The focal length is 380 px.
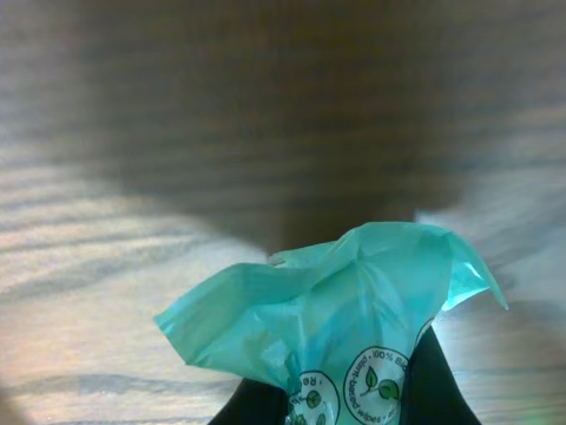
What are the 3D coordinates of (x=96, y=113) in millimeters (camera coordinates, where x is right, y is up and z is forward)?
(-50, 26, 106)

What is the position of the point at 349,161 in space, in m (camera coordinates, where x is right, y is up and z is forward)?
(0.018, 0.014, 0.105)

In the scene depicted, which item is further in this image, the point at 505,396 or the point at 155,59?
the point at 505,396

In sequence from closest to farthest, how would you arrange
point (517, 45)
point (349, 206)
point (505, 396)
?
point (517, 45), point (349, 206), point (505, 396)

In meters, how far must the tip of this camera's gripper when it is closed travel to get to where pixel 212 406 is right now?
0.082

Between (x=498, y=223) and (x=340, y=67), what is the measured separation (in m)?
0.065

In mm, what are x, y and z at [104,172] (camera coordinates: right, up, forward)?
(-51, 11, 113)

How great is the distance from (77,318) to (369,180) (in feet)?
0.370

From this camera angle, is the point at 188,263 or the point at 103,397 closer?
the point at 188,263

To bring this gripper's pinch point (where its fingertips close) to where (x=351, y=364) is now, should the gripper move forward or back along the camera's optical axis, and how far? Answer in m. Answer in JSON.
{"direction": "back", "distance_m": 0.019}

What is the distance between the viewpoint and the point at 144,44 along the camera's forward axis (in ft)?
0.316

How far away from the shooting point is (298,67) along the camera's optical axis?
0.312 ft

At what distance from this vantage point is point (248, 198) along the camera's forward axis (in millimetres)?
113

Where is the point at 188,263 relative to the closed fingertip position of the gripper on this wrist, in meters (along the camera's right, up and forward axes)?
(-0.036, 0.017, 0.030)

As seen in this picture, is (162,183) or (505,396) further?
(505,396)

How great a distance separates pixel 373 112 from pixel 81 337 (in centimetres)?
12.9

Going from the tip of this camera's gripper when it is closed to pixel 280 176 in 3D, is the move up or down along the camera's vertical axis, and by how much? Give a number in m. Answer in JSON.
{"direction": "up", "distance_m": 0.044}

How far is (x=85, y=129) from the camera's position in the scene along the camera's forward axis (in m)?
0.108

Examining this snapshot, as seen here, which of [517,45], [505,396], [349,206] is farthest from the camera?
[505,396]

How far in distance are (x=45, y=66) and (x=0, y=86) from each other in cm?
1.5

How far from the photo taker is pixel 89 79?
10.2cm

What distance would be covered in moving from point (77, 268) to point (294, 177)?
7.9cm

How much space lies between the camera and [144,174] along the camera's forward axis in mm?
112

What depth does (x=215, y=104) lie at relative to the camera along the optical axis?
0.101 metres

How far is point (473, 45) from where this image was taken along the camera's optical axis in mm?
89

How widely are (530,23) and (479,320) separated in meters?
0.091

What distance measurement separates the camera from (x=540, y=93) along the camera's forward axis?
92 mm
